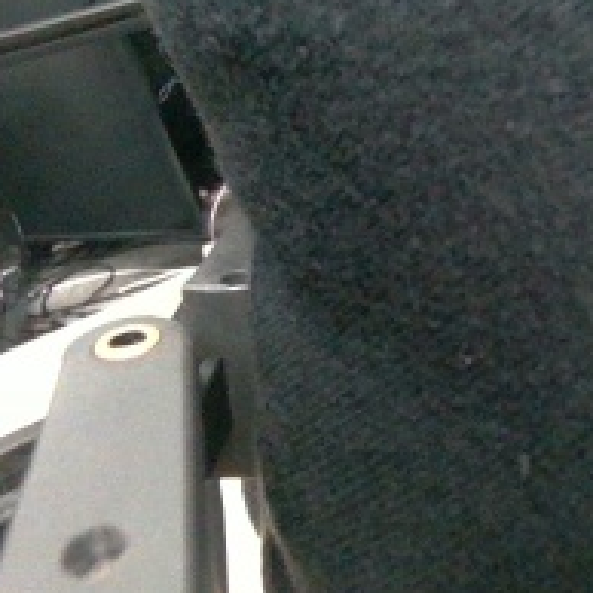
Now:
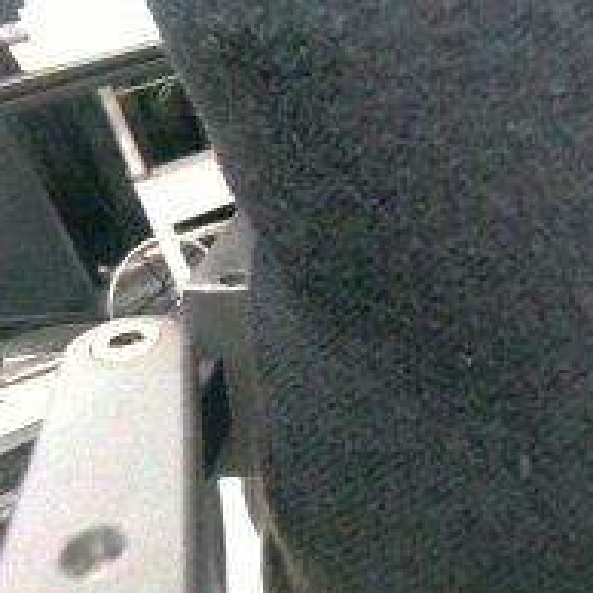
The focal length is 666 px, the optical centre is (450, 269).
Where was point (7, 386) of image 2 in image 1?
[119, 297]
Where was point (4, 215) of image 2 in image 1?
[119, 134]
